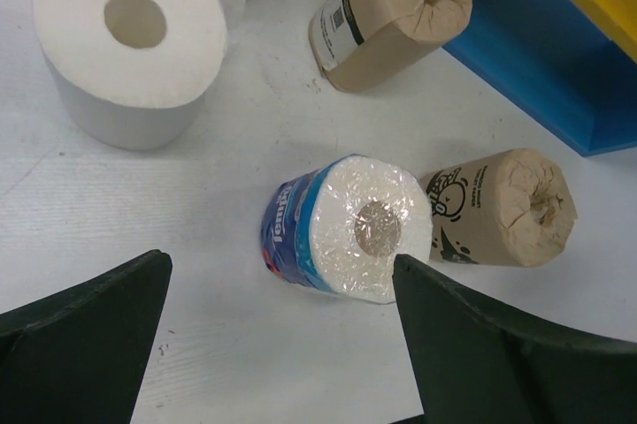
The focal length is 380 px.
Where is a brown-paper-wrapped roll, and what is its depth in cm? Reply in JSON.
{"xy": [504, 208], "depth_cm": 31.8}
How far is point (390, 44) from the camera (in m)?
0.315
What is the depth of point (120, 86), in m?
0.221
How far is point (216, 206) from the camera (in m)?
0.341
